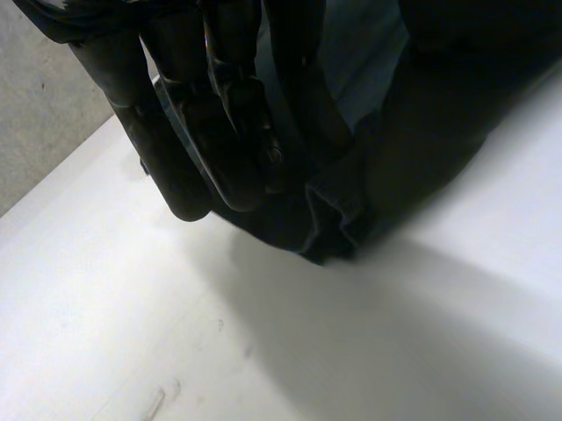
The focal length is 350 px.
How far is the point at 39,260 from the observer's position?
34.1 cm

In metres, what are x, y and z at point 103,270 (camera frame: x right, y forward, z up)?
(-0.138, 0.264, -0.044)

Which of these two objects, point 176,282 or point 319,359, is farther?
point 176,282

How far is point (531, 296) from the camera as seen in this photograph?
120 millimetres

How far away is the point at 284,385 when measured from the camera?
0.449 ft

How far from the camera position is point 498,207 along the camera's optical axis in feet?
0.478

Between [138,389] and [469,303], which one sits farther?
[138,389]

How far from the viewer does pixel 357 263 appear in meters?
0.157

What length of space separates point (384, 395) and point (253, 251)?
3.98 inches

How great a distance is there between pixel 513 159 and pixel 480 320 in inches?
3.18

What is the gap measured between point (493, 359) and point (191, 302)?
0.145 meters

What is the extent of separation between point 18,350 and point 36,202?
32.1 centimetres

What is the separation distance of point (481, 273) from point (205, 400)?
0.126 meters

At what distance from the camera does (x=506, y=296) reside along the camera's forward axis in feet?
0.405

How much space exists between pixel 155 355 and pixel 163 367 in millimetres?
11

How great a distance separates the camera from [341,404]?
0.123 meters

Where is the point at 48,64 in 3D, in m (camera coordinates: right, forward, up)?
(-0.371, 0.544, 0.238)

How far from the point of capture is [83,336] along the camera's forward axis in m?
0.222

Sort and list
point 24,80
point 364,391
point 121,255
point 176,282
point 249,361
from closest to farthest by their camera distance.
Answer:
point 364,391 → point 249,361 → point 176,282 → point 121,255 → point 24,80

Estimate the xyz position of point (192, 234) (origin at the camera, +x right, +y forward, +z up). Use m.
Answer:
(-0.061, 0.235, -0.014)

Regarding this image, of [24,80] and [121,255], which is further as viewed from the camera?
[24,80]

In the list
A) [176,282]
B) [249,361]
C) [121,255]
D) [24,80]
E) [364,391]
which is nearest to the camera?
[364,391]

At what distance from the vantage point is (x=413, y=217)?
6.25 inches
